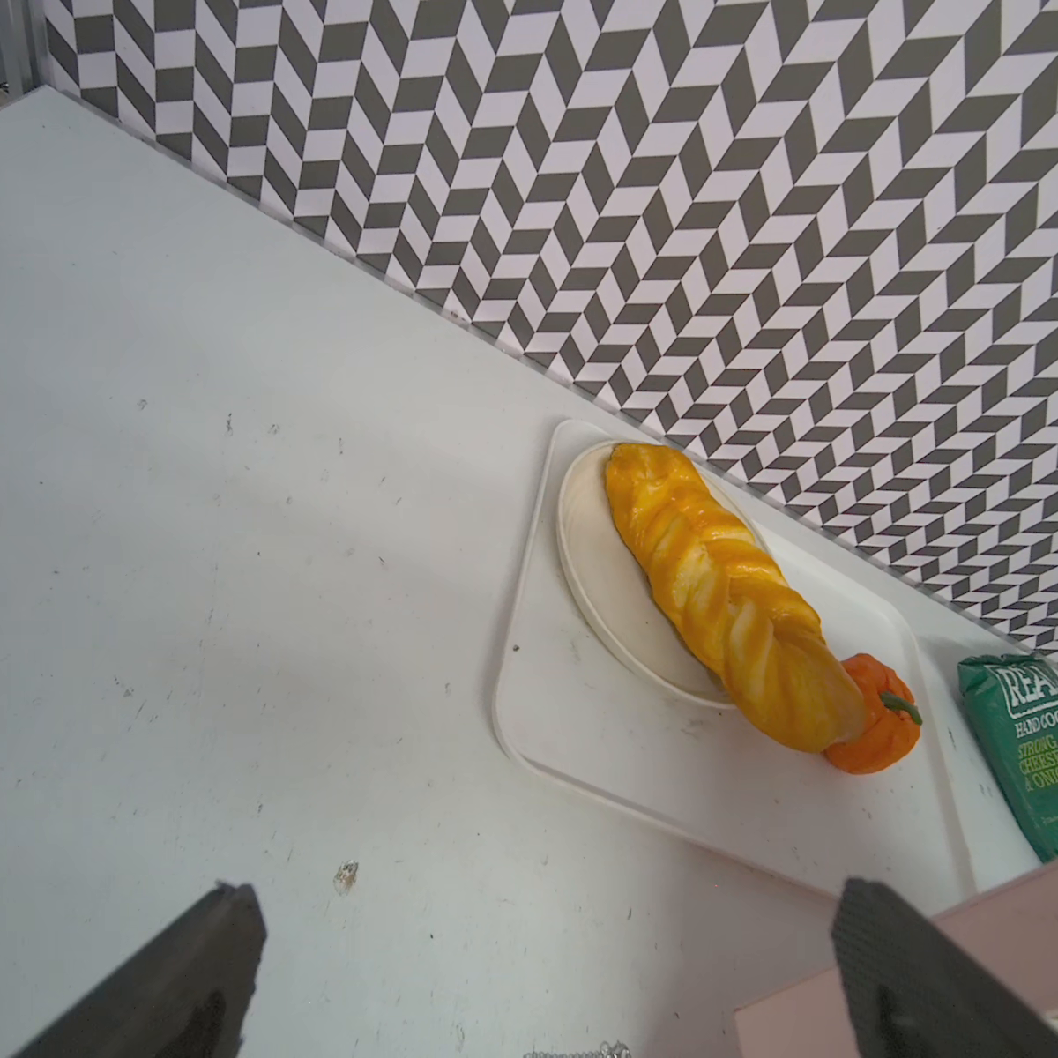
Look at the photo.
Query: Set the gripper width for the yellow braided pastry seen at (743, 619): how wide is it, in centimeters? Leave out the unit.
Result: 8.2
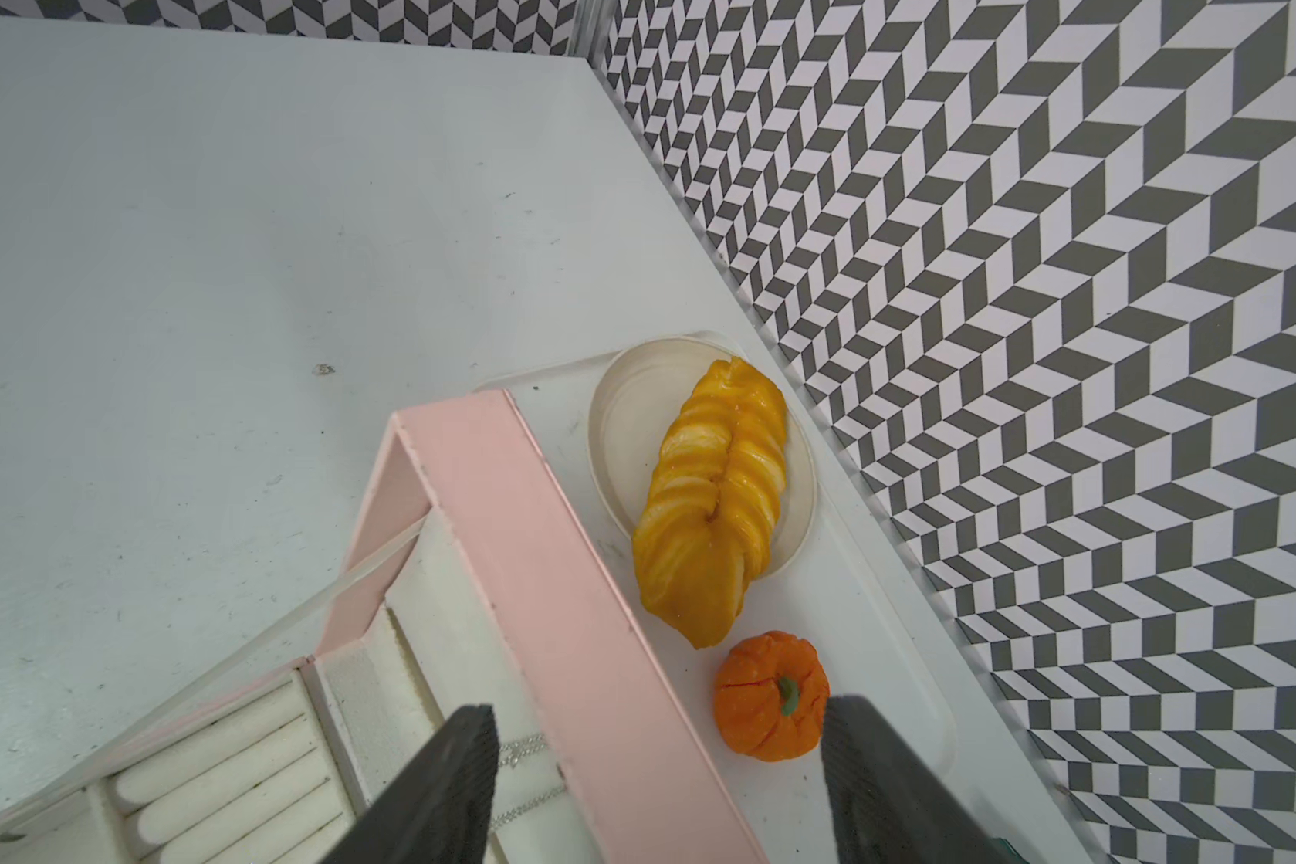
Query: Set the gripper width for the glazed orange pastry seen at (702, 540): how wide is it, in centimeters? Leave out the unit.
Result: 9.7
